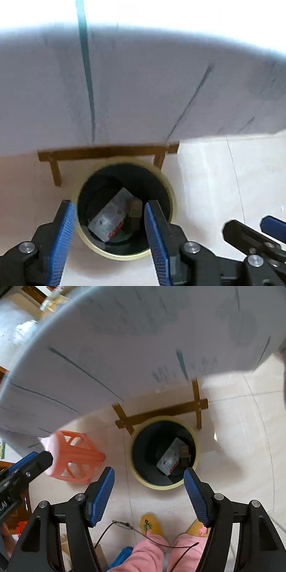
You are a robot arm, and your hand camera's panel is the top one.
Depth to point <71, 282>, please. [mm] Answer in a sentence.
Point <71, 282> lies at roughly 574 mm from the camera.
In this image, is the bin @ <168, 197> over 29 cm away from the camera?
Yes
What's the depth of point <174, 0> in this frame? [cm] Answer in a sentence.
Point <174, 0> appears at a camera distance of 11.6 cm.
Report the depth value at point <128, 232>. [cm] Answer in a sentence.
The distance between the lens and point <128, 232> is 63.1 cm.
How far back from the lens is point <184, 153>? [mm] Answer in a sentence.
The camera sees point <184, 153> at a depth of 853 mm.
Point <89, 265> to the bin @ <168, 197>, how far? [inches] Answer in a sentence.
Between point <89, 265> and the bin @ <168, 197>, the distance is 14.0 in.
